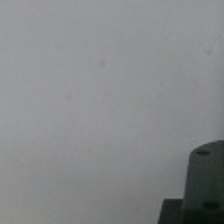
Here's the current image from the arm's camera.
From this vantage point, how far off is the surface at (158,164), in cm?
about 10.7 centimetres
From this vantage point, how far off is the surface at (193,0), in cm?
about 10.5 centimetres
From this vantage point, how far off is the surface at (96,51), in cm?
about 11.2 centimetres
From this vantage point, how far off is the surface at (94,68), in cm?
about 11.2 centimetres
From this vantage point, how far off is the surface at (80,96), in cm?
about 11.3 centimetres
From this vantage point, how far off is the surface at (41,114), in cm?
about 11.6 centimetres
